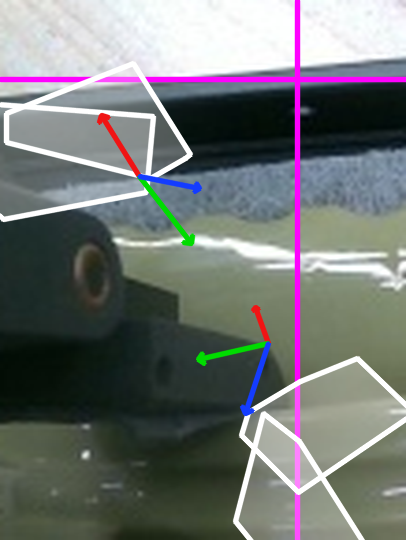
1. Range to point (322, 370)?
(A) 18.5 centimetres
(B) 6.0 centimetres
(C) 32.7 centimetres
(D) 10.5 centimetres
D
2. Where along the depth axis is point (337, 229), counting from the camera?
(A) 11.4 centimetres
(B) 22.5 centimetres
A
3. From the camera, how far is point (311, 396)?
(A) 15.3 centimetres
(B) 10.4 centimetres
B
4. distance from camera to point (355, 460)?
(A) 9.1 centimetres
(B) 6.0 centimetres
A
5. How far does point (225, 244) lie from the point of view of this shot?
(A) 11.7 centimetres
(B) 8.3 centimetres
A
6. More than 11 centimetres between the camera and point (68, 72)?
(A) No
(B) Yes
B
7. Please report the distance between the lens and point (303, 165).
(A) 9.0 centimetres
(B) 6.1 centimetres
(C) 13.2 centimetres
C
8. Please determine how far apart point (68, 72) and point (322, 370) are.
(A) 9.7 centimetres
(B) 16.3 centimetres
A
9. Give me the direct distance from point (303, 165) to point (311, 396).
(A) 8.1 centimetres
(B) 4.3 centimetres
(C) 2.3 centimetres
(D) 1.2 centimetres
B
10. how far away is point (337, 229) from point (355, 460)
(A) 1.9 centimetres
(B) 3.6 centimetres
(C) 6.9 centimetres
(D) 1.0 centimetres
B
